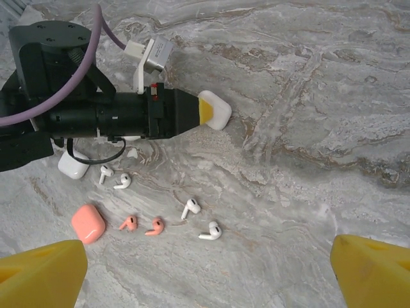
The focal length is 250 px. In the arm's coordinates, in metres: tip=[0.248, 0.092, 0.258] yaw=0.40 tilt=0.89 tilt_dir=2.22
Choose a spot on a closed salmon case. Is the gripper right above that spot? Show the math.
Closed salmon case: at (88, 223)
Going straight down, the gripper lands at: (268, 257)
Gap right in the picture: about -0.263 m
Gap up in the picture: about 0.054 m
Picture right, in the arm's axes = (cos(yaw), sin(yaw)) = (cos(0.40), sin(0.40)) = (0.921, 0.389)
Picture up, in the arm's axes = (-sin(yaw), cos(yaw)) = (-0.389, 0.921)
Move = gap right * picture right + gap up * picture up = -0.263 * (0.921, 0.389) + 0.054 * (-0.389, 0.921) = (-0.263, -0.053) m
Goal = tip + move = (0.248, 0.092) + (-0.263, -0.053) = (-0.015, 0.039) m
Length of the move = sqrt((-0.263)^2 + (-0.053)^2) = 0.268 m
Lined up (within 0.02 m)? 0.268 >= 0.02, so no
